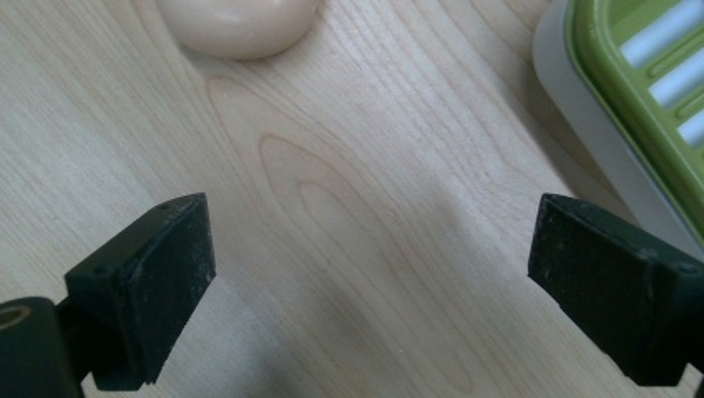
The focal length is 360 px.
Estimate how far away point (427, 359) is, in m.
0.135
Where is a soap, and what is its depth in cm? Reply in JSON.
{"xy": [236, 24], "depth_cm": 11.1}
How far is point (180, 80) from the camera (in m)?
0.132
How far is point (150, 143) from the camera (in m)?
0.133
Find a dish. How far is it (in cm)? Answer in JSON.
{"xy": [643, 92], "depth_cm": 9.6}
